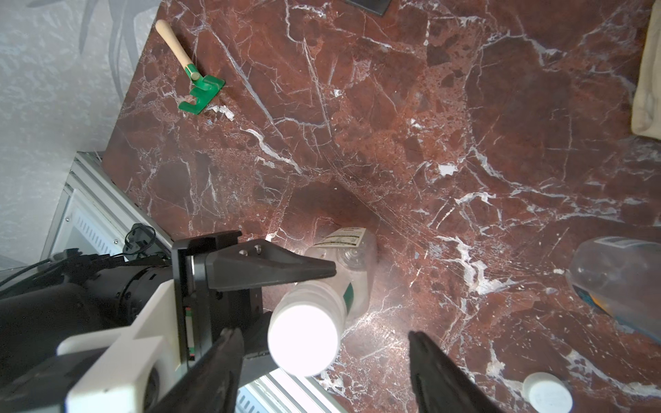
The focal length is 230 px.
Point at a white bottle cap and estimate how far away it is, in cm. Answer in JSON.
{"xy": [306, 327], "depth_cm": 12.2}
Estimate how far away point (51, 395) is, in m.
0.082
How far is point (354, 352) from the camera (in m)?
0.332
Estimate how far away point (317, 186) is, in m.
0.338
